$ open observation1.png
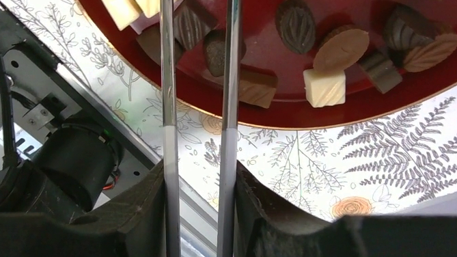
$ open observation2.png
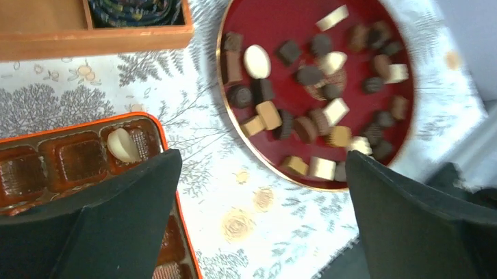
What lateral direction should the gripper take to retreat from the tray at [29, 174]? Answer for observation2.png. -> right
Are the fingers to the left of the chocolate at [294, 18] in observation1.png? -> Yes
